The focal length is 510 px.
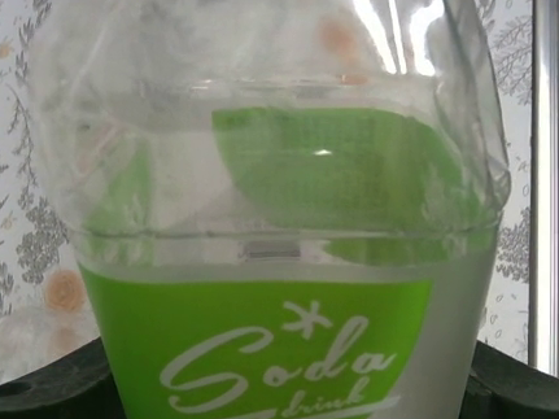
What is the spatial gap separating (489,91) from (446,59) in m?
0.041

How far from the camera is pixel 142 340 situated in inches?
2.46

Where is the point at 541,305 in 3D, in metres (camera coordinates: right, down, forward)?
(0.185, 0.068, 0.350)

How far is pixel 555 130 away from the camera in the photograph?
0.369 m

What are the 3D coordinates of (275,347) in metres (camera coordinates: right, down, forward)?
(0.000, 0.016, 0.059)

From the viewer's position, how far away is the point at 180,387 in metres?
0.063

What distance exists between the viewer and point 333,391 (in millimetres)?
62

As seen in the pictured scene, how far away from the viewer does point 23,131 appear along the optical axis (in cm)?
49.0

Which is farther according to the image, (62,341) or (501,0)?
(62,341)

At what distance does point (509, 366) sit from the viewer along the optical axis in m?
0.085

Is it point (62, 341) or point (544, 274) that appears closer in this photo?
point (544, 274)

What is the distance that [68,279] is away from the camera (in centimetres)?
44.9

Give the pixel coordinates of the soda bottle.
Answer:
(282, 218)

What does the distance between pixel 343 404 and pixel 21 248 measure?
0.473 m

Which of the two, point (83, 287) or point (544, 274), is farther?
point (83, 287)

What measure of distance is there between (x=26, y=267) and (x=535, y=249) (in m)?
0.427

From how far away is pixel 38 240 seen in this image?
1.522 ft

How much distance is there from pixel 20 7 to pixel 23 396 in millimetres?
552
